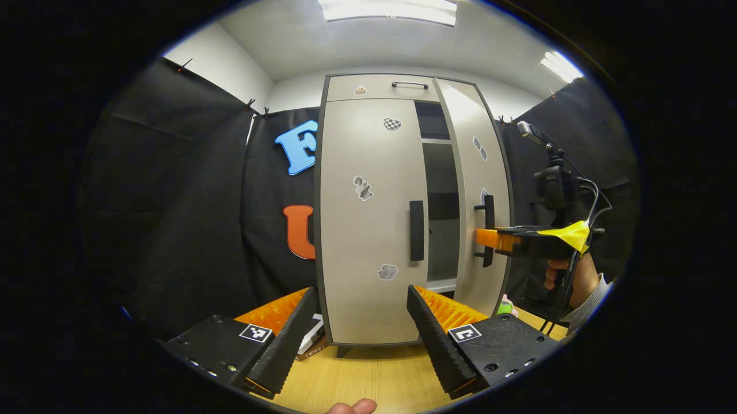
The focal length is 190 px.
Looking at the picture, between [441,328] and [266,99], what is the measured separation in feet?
7.046

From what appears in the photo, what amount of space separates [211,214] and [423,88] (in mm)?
963

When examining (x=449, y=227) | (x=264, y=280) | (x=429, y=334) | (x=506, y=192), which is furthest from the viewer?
(x=264, y=280)

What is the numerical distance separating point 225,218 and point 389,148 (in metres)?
0.779

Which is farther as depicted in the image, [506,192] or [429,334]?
[506,192]

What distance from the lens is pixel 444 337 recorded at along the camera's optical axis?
6.3 cm

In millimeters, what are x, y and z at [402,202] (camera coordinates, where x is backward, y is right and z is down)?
(-402, 78, -19)

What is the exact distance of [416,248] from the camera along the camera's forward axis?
0.363 metres

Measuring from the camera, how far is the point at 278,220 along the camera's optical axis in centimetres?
85.7

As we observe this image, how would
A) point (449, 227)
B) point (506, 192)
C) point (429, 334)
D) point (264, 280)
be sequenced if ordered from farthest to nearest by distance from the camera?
1. point (264, 280)
2. point (449, 227)
3. point (506, 192)
4. point (429, 334)

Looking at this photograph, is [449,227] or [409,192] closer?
[409,192]

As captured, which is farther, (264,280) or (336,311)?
(264,280)

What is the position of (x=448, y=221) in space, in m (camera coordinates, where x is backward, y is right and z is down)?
(-0.660, 0.316, 0.049)

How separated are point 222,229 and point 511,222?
3.493 feet

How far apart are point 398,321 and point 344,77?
2.692ft

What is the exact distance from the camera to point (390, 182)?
1.329 feet

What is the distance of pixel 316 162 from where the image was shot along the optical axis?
40.7 cm

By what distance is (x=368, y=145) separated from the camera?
41.3cm

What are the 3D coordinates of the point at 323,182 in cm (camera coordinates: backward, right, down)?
(-40.5, -9.7, -7.0)

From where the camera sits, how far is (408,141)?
41.1 centimetres

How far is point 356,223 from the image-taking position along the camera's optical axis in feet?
1.314

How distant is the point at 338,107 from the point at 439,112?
316 millimetres

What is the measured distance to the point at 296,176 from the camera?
2.992ft
